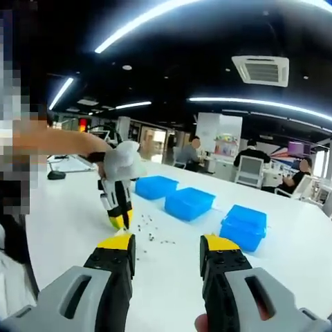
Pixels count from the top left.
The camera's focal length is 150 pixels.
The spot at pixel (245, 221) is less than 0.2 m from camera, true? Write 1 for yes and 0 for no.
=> 0
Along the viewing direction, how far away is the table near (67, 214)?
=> 0.32 m
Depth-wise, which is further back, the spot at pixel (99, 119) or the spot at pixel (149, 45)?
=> The spot at pixel (99, 119)
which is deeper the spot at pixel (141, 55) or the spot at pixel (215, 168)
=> The spot at pixel (215, 168)
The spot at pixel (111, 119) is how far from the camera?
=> 4.81 m
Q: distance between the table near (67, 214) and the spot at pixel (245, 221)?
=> 0.55 m
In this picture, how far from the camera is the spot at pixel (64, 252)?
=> 0.20 m
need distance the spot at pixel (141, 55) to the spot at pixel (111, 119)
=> 3.06 m
